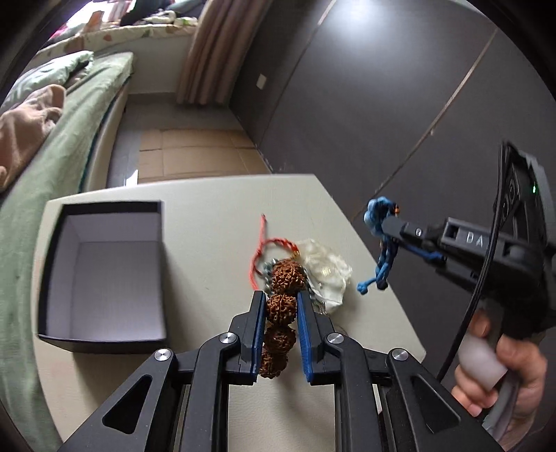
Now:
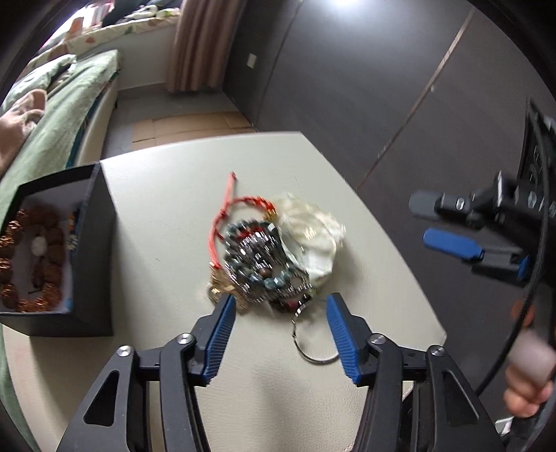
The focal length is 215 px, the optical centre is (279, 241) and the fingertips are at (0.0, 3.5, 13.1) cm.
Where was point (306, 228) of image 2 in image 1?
[323, 268]
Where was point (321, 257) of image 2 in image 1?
[334, 291]
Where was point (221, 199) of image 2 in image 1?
[256, 240]
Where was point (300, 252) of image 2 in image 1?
[318, 287]
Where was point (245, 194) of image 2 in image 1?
[274, 236]
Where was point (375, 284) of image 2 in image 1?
[372, 314]
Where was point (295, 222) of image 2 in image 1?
[315, 263]
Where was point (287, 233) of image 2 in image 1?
[309, 271]
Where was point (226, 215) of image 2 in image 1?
[261, 253]
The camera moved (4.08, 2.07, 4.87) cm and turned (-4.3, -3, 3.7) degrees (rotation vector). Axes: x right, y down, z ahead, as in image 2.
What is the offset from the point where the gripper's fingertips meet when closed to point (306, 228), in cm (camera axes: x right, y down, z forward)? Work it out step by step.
In image 1: (323, 268)
Lens distortion: small
Corrected for the turn = (323, 268) rotated by (4.3, 3, -3.7) degrees = (336, 249)
Shift in x = 336 − 306 = 30 px
Pixels from centre = 336 − 279 = 57 px
Depth = (focal length × move right − pixels from centre × move ahead) ÷ shift = (215 × 4.08 − 57 × 4.87) ÷ 30 = (877.2 − 277.59) ÷ 30 = 599.61 ÷ 30 = 20.0 cm
Right of the camera = (x − centre x) × depth ÷ focal length = (306 − 279) × 20.0 ÷ 215 = 2.5 cm
Down from the camera = (y − centre y) × depth ÷ focal length = (228 − 241) × 20.0 ÷ 215 = -1.2 cm
Offset = (right, down, depth) − fingertips = (2.5, -1.2, 20.0) − (0.0, 3.5, 13.1) = (2.5, -4.7, 6.9) cm
Is that point where the fingertips would close? no
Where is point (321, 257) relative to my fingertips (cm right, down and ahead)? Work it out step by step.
In image 1: (334, 291)
Lens distortion: too large to triangulate
Depth by eye ≈ 17.9 cm
Right of the camera = (x − centre x) × depth ÷ focal length = (321 − 279) × 17.9 ÷ 215 = 3.5 cm
Down from the camera = (y − centre y) × depth ÷ focal length = (257 − 241) × 17.9 ÷ 215 = 1.3 cm
Offset = (right, down, depth) − fingertips = (3.5, 1.3, 17.9) − (0.0, 3.5, 13.1) = (3.5, -2.2, 4.8) cm
Is that point where the fingertips would close? no
